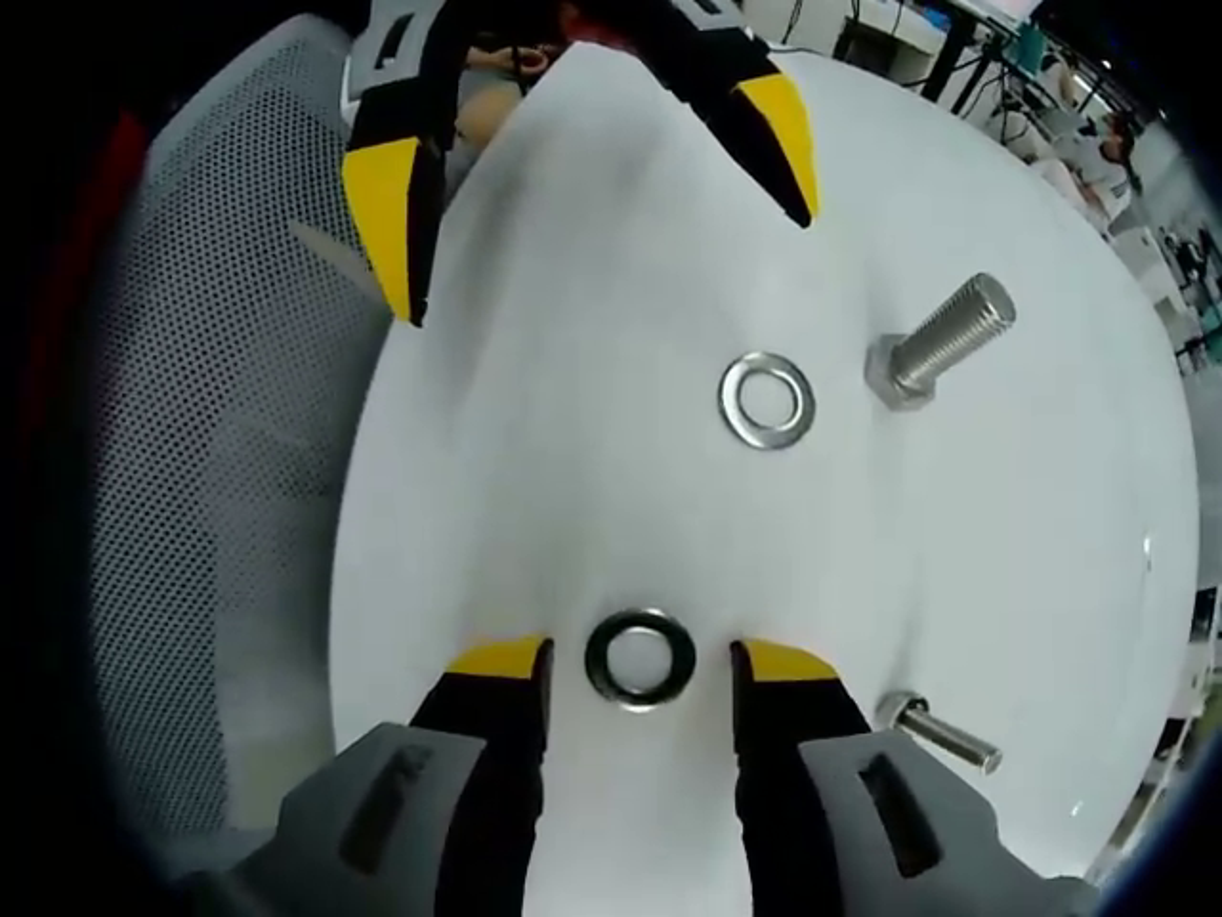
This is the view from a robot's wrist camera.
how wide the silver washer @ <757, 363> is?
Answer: Close to 35 mm.
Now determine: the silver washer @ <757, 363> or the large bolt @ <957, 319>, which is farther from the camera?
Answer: The silver washer.
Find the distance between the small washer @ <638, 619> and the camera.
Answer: I'd estimate 123 mm.
